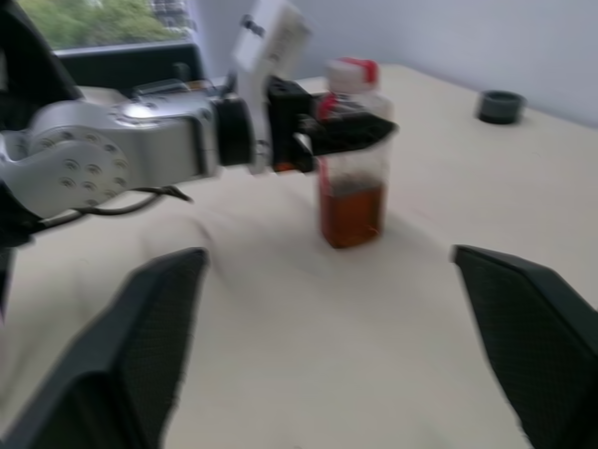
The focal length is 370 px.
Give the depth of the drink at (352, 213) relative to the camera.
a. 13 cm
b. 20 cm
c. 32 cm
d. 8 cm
c
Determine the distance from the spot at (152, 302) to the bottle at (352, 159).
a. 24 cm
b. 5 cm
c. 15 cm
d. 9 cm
a
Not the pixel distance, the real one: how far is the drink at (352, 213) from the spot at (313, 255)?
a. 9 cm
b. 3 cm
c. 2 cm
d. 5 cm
d
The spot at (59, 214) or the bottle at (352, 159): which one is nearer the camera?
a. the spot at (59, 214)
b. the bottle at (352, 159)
a
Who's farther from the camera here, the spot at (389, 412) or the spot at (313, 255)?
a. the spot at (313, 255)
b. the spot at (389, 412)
a
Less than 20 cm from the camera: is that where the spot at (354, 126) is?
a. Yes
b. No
b
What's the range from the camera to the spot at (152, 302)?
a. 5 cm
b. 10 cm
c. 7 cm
c
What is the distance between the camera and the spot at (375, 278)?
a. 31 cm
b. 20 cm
a
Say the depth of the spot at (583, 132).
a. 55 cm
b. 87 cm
a
